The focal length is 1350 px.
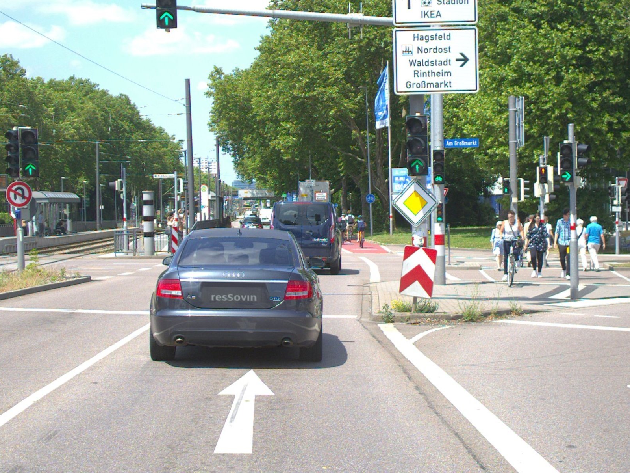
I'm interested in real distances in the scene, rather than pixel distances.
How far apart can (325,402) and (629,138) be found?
185 ft

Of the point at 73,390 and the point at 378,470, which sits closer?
the point at 378,470

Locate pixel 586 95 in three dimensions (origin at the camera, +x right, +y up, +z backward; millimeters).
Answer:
(12876, 6642, -64217)

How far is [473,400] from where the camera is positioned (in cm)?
1141

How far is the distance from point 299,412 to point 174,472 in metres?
2.71

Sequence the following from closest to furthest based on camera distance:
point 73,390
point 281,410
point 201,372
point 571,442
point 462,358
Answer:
point 571,442 < point 281,410 < point 73,390 < point 201,372 < point 462,358

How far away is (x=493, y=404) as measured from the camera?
11.2 m

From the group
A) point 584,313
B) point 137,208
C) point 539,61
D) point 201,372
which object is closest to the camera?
point 201,372

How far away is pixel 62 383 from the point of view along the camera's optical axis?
1224cm

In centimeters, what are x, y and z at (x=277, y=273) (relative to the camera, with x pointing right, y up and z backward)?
(-37, -36, -1332)

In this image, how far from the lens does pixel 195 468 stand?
8.27 meters

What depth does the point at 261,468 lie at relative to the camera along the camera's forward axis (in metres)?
8.15

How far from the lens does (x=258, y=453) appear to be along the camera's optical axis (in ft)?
28.8

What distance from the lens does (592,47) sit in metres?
64.7

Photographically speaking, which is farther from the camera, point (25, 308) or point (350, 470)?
point (25, 308)

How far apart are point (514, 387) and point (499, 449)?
354 centimetres

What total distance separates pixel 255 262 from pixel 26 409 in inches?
159

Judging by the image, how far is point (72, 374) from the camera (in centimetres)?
1307

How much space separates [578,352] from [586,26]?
166ft

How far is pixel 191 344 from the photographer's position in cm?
1331

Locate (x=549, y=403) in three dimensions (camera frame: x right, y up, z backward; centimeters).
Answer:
(200, -141, -1153)

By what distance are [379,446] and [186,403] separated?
245 centimetres

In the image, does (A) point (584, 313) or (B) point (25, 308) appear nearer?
(B) point (25, 308)
